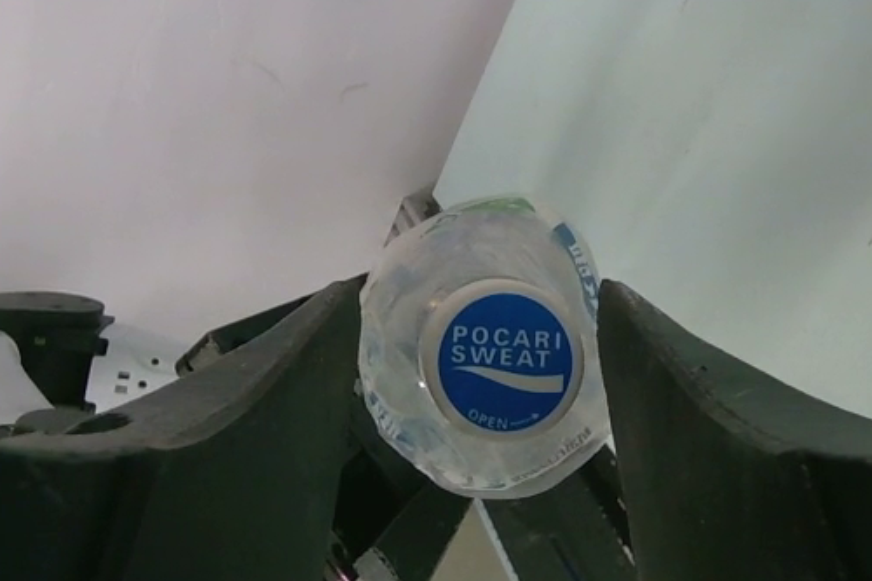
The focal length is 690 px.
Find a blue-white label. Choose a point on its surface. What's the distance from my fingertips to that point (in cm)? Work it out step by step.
Where the fingertips would meet: pixel (478, 293), depth: about 14.9 cm
Blue-white label: pixel (504, 355), depth: about 15.8 cm
Forward = object depth - fingertip depth = 15.8 - 14.9 = 0.9 cm
Right of the fingertips: about 0.6 cm
Down from the fingertips: about 1.5 cm
Total distance = sqrt(forward^2 + right^2 + down^2) = sqrt(0.9^2 + 0.6^2 + 1.5^2) = 1.8 cm
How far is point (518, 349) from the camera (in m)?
0.158
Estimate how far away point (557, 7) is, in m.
0.673
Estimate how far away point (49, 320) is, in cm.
44.8
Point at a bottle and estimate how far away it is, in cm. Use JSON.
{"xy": [482, 384], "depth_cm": 15.9}
